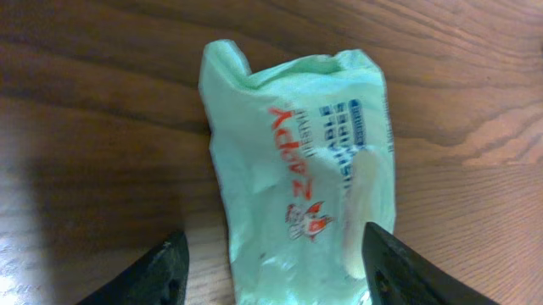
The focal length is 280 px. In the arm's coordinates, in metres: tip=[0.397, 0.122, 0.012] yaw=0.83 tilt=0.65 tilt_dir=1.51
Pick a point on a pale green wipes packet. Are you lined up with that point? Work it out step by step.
Pale green wipes packet: at (302, 147)
Spot straight below the gripper: (268, 252)
Error right in the image: about 0.001 m
Error up in the image: about 0.036 m
Image right, in the arm's axes = (cos(yaw), sin(yaw)) = (cos(0.83), sin(0.83)) = (0.675, 0.738)
Image up, in the arm's axes = (-sin(yaw), cos(yaw)) = (-0.738, 0.675)
Move = error right * image right + error up * image up = 0.001 * (0.675, 0.738) + 0.036 * (-0.738, 0.675) = (-0.026, 0.025) m
New position = tip + move = (0.397, 0.122) + (-0.026, 0.025) = (0.371, 0.147) m
Distance to move = sqrt((-0.026)^2 + 0.025^2) = 0.036 m
Lined up (within 0.02 m)? 0.036 >= 0.02, so no
